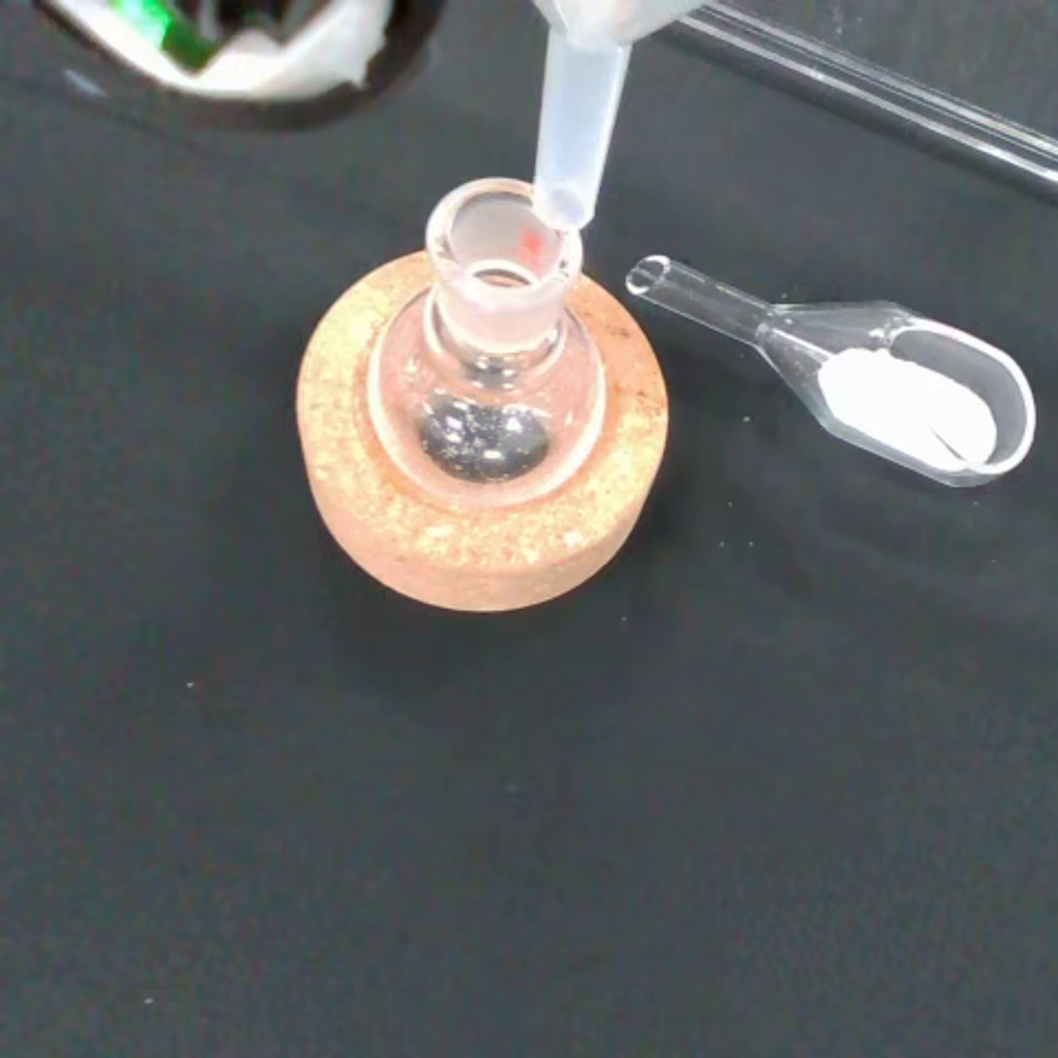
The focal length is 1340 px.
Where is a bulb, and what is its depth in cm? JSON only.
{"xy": [483, 433], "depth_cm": 27.9}
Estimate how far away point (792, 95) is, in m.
0.374
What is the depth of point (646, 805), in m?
0.295
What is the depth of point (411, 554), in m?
0.277
